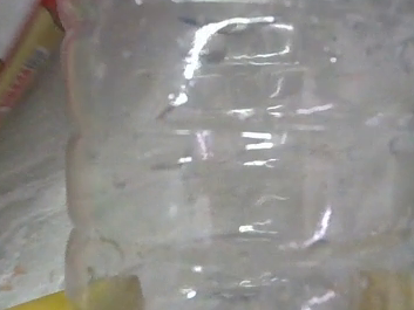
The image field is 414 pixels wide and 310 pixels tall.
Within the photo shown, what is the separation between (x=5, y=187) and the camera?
0.171 metres

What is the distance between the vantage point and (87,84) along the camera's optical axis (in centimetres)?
17.5

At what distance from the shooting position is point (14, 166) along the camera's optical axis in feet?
0.561

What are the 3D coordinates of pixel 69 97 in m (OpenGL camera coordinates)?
(-0.049, 0.021, -0.167)

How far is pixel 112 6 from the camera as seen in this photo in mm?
176

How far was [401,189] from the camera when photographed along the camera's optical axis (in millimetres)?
195

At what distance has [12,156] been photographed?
0.170 m

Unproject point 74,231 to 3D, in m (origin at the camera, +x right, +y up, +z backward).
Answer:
(-0.048, -0.027, -0.173)

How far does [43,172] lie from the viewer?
0.173m

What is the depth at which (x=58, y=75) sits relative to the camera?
17.0 centimetres

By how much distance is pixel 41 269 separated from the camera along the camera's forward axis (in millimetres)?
176

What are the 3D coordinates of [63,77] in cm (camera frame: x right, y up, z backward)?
(-5.2, 2.8, -17.0)
